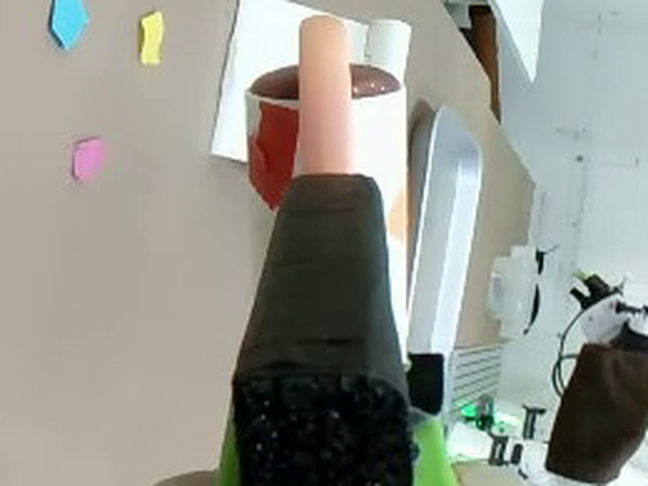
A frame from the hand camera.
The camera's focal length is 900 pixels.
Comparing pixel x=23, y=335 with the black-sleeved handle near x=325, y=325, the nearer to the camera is the black-sleeved handle near x=325, y=325.
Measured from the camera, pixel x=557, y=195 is 3.88 m away.
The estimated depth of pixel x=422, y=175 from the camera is 0.94 m.
